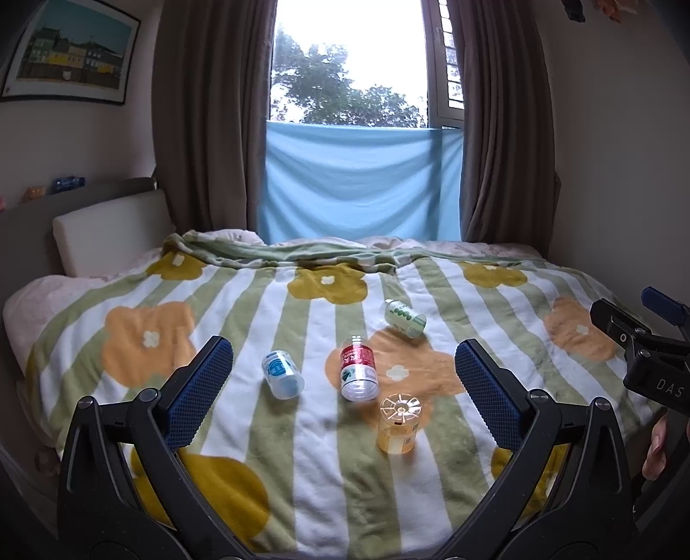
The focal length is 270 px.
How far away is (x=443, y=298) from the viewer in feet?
2.34

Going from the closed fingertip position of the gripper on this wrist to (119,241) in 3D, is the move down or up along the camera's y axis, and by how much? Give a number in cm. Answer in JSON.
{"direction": "up", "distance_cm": 11.9}

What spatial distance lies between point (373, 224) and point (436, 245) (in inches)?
14.51

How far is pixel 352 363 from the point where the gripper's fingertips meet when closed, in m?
0.34

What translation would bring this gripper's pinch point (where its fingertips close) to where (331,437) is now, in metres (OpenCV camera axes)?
(-0.021, 0.227, 0.209)

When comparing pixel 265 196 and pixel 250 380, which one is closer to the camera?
pixel 250 380

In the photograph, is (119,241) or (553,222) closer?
(119,241)

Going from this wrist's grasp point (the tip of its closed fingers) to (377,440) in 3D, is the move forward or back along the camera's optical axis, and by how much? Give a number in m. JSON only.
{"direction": "forward", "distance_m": 0.200}

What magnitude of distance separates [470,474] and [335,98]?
4.924ft

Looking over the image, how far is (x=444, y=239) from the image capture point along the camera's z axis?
1429mm

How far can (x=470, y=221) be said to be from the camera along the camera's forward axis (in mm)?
1242

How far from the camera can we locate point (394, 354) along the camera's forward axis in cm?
53.7

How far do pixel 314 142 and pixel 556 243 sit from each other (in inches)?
55.17

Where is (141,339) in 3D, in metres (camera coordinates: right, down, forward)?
(-0.453, 0.168, 0.445)

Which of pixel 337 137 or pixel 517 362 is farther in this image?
pixel 337 137

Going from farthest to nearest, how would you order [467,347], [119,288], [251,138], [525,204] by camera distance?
1. [525,204]
2. [251,138]
3. [119,288]
4. [467,347]

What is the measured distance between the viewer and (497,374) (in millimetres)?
79

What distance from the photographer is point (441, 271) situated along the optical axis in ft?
2.73

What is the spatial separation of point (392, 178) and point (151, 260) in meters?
1.16

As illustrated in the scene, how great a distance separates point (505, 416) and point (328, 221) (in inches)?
52.43

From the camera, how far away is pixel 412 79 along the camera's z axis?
1.16m

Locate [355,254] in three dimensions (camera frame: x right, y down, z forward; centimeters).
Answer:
(3.7, -3.0, 91.5)

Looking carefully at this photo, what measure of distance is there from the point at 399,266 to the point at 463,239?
1.987ft

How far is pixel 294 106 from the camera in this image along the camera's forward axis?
3.899ft

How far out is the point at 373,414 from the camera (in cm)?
38.6

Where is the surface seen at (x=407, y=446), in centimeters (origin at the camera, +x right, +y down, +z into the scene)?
(9.0, 26.5, 31.0)

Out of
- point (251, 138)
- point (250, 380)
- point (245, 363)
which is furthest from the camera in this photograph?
point (251, 138)
